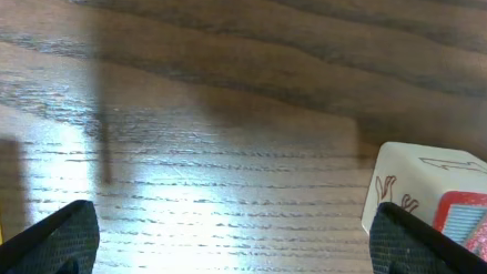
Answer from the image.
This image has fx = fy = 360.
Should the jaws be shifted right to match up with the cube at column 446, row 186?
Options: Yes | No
Yes
